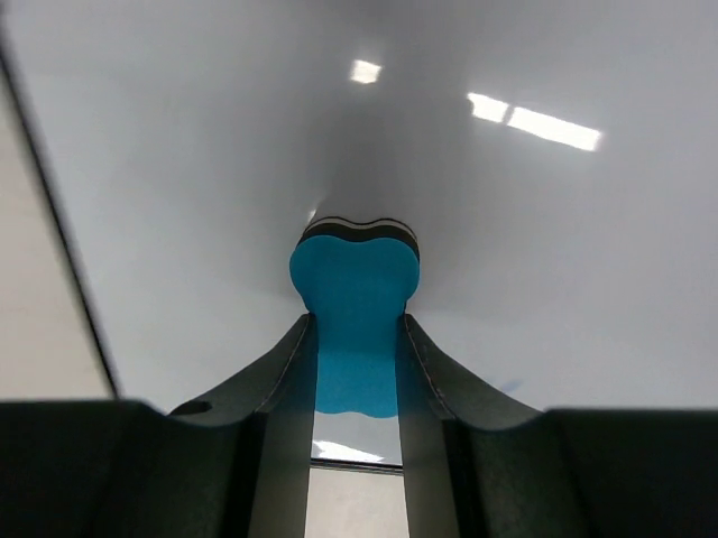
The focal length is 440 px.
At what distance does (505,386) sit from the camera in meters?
0.18

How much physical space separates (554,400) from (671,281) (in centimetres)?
6.3

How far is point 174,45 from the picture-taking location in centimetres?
13.1

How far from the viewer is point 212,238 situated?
15.9 centimetres

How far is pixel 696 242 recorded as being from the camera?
0.469 ft

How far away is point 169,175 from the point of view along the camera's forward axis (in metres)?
0.15

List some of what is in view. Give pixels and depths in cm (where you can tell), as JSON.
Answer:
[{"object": "faint blue trace", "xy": [511, 387]}, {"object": "eraser", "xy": [357, 297], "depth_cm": 14.2}]

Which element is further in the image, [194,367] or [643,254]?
[194,367]

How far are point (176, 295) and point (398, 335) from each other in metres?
0.09

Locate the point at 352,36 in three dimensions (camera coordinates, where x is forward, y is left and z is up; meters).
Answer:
(0.125, 0.002, 0.069)

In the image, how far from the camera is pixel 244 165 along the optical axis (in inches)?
5.74

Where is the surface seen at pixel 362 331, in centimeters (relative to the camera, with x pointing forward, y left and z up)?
(14.7, -0.1, -1.9)

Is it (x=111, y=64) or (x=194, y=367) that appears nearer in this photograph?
(x=111, y=64)

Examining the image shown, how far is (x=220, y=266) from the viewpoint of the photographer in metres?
0.16

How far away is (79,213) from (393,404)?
0.14 metres

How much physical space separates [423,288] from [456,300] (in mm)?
13

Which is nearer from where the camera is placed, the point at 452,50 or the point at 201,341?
the point at 452,50

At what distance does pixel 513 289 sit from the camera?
157 millimetres
